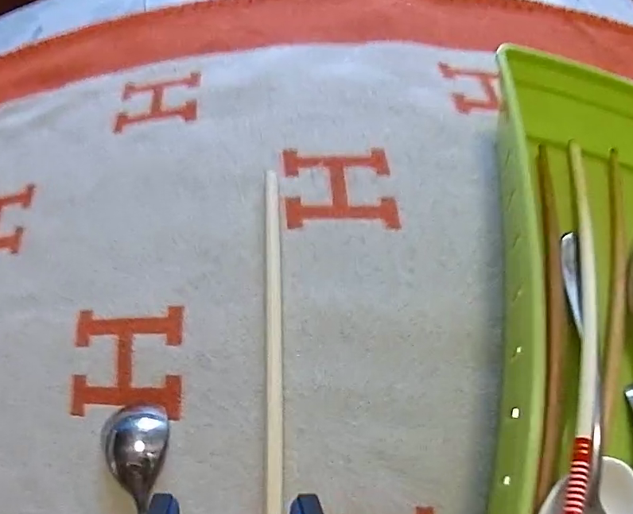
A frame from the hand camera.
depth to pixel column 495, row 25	27.7 centimeters.
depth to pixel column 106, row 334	17.8 centimeters.
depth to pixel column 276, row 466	14.7 centimeters.
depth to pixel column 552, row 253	18.1 centimeters.
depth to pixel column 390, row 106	23.4 centimeters.
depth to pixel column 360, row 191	20.6 centimeters.
